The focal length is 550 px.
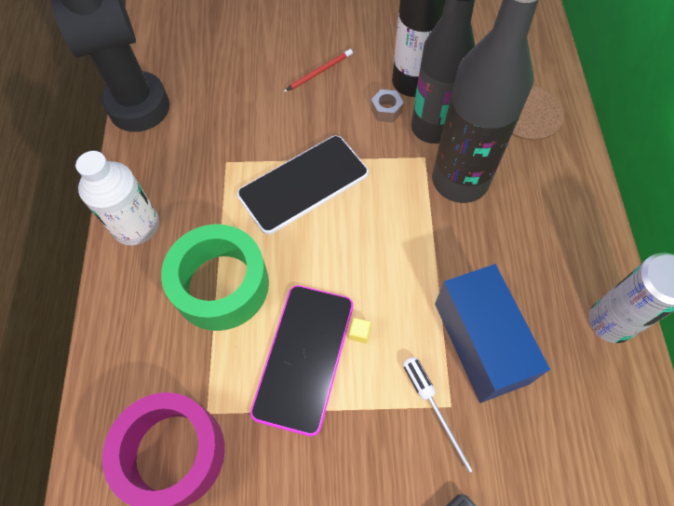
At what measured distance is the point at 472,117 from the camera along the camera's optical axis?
0.565m

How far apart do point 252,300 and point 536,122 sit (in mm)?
456

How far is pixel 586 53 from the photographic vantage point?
3.749ft

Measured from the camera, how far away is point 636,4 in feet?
3.130

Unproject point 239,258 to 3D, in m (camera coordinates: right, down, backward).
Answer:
(-0.117, 0.007, -0.668)

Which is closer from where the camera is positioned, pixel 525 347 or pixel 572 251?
pixel 525 347

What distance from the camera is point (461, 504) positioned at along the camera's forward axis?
1.735 feet

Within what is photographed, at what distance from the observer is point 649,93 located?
0.925m

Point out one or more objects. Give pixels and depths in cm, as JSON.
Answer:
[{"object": "phone", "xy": [302, 184], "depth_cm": 71.0}, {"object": "can", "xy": [644, 297], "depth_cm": 52.0}]

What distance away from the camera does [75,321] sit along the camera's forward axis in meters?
0.645

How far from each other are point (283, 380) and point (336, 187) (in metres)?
0.253

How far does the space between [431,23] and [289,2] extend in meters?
0.296

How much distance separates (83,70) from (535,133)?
2.858ft

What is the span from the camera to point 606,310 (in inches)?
23.14

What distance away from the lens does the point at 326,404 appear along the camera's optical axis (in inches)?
23.24

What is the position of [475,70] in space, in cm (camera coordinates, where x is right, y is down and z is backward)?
(13.3, -17.5, -53.0)

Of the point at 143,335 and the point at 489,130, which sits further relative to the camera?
the point at 143,335

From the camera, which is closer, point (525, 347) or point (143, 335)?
point (525, 347)
